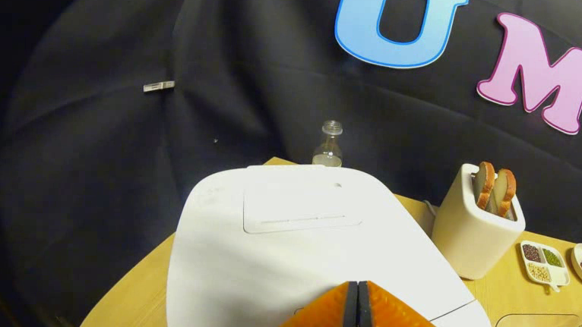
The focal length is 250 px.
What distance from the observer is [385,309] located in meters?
0.099

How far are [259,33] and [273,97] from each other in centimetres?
21.9

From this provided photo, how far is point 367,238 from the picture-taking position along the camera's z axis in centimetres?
20.0

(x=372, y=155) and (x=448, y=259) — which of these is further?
(x=372, y=155)

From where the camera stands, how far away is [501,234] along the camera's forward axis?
0.795 ft

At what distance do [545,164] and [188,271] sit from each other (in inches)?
30.15

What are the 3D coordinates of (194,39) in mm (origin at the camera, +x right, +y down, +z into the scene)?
(-337, -443, 643)

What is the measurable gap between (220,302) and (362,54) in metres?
0.585

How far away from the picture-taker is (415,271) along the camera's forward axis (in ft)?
0.518

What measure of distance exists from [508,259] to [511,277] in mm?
64

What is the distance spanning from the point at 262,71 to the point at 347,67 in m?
0.230

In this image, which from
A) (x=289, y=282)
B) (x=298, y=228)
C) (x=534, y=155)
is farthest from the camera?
(x=534, y=155)

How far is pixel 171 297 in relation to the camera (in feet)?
0.464

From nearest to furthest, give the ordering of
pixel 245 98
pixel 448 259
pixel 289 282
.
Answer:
1. pixel 289 282
2. pixel 448 259
3. pixel 245 98

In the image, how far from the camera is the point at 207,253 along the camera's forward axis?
0.610 ft

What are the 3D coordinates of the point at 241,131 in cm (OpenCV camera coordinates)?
(-15.3, -11.0, 73.2)

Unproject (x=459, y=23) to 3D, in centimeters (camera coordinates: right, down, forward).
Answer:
(34.7, -38.6, 36.9)

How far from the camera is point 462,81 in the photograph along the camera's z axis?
0.422 metres

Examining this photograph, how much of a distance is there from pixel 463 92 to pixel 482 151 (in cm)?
17.3

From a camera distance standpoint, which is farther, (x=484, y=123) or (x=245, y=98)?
(x=245, y=98)

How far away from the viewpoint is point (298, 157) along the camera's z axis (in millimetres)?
683

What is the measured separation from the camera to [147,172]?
729 millimetres

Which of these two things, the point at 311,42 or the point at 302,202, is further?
the point at 311,42
